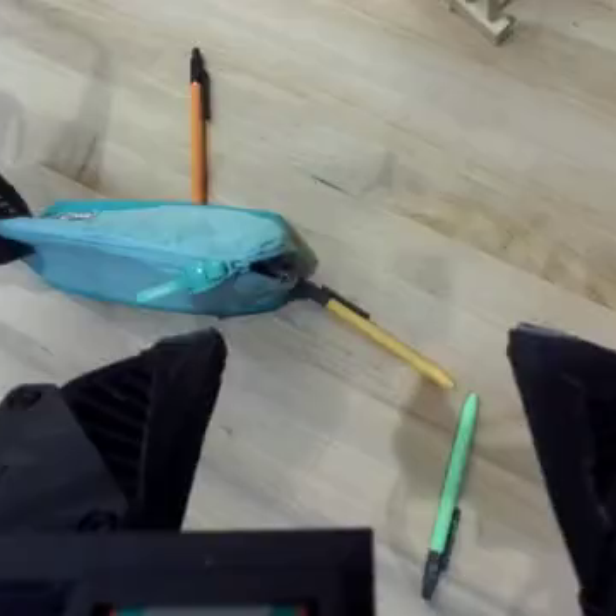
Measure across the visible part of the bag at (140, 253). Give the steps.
Real size ≈ 20.7 cm
Edge pixels: (31, 245), (313, 268)
Size in the image = √((313 − 31)² + (268 − 245)²) = 283 px
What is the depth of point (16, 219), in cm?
44.8
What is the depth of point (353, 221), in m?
0.496
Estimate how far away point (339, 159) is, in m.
0.507
